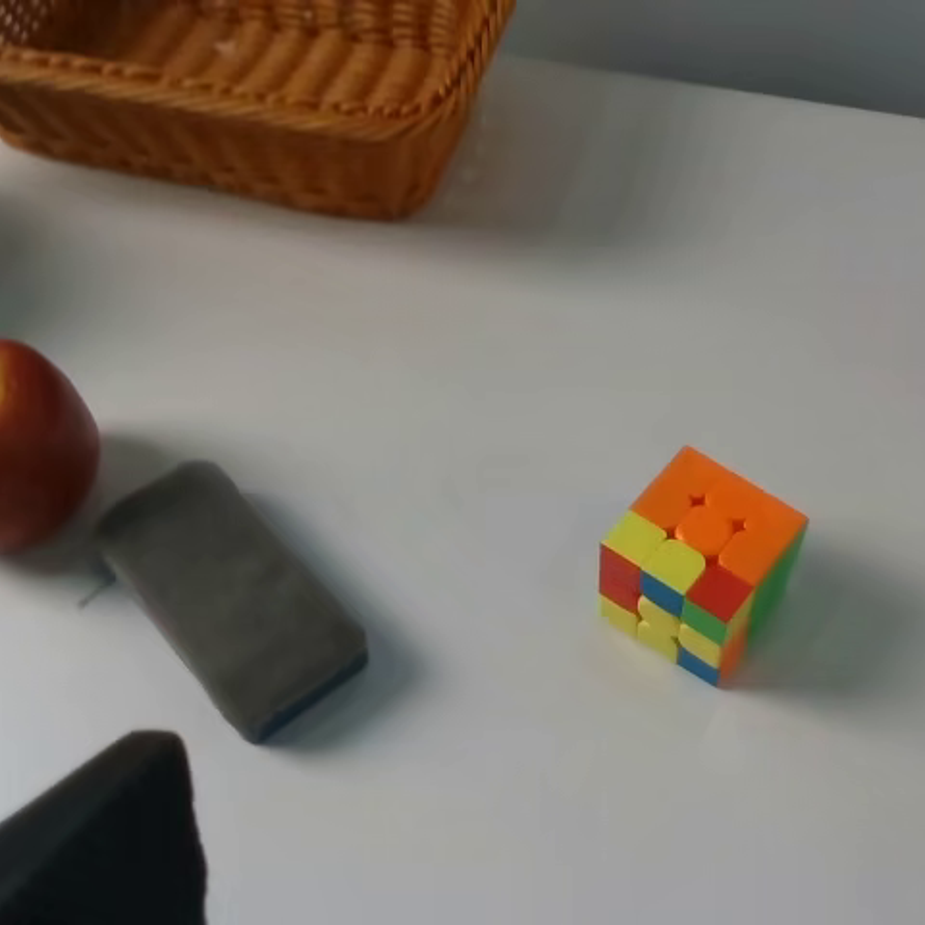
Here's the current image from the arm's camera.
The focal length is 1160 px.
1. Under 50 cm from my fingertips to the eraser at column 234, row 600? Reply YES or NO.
YES.
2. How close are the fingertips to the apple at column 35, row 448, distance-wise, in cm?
Something like 38 cm.
